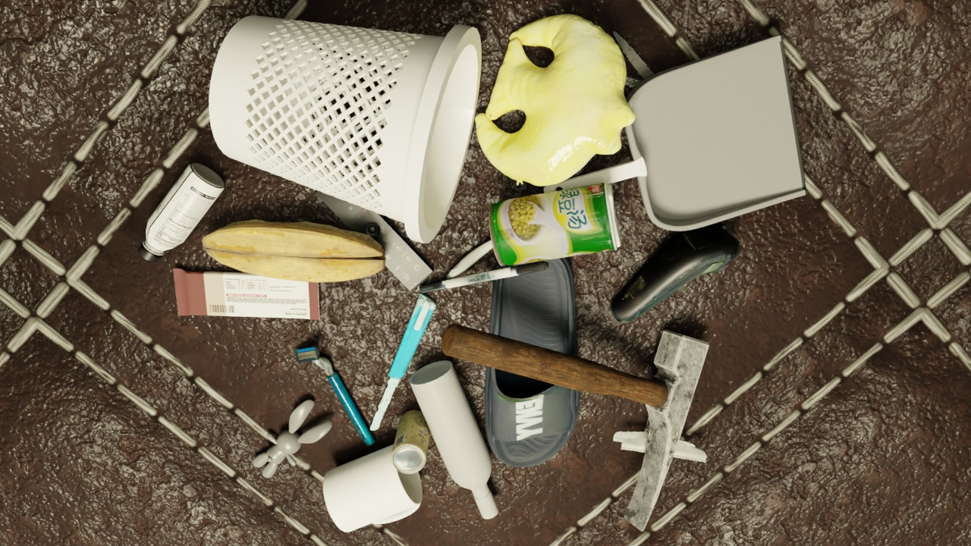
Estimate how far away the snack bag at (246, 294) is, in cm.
77.0
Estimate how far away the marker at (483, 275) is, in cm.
73.9
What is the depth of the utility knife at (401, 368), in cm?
79.3
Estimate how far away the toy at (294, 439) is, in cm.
81.5
